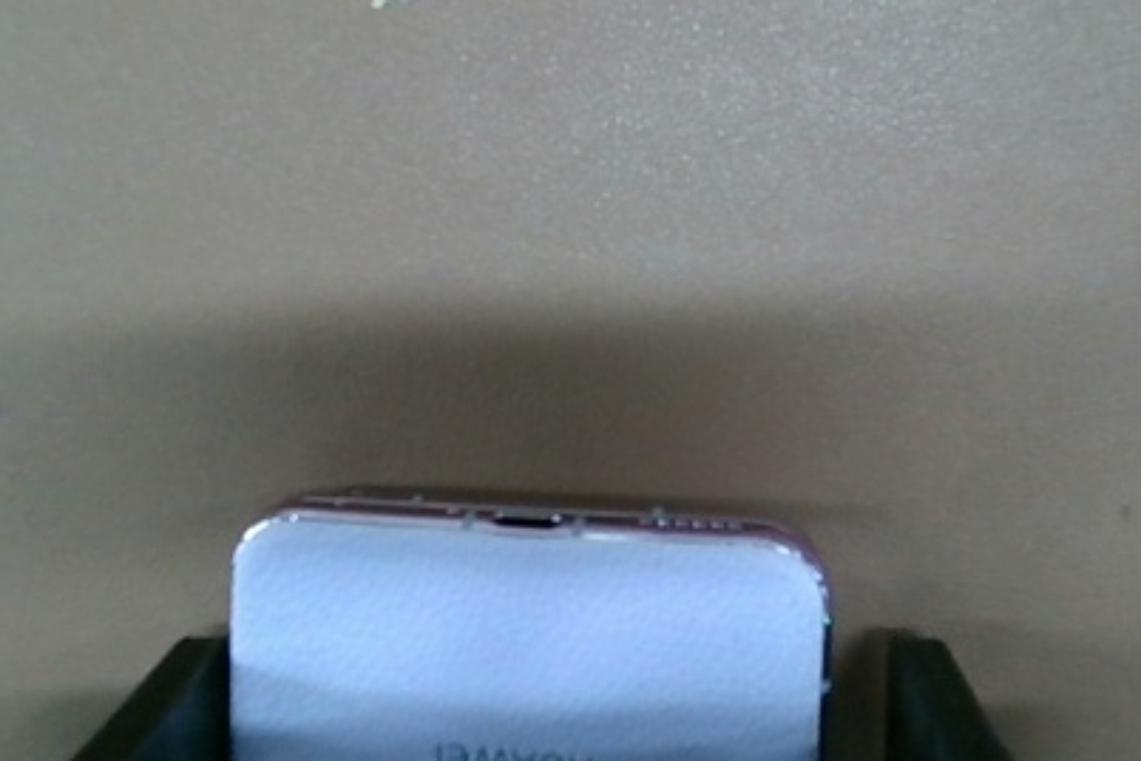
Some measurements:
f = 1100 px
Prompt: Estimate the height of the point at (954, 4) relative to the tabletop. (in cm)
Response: 0.0 cm

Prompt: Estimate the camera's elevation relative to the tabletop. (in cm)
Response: 14.8 cm

